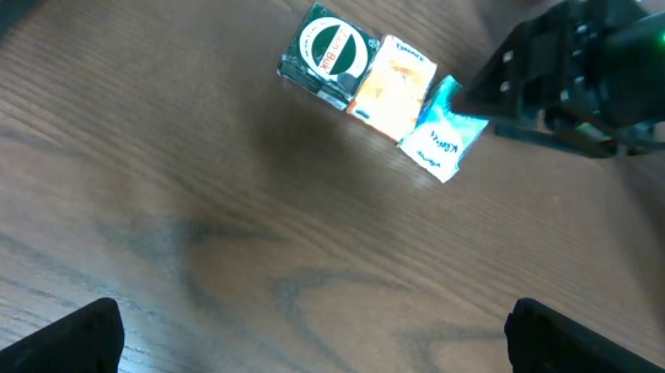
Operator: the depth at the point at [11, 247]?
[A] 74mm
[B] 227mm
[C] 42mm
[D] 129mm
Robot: B
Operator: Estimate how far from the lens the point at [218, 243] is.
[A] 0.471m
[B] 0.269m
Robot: B
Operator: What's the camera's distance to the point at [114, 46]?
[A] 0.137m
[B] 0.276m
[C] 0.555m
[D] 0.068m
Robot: B
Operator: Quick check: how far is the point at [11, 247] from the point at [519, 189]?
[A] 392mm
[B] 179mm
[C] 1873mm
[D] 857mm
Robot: A
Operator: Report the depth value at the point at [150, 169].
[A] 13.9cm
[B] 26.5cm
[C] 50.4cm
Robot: B
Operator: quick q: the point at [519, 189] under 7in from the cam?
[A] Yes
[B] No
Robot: B
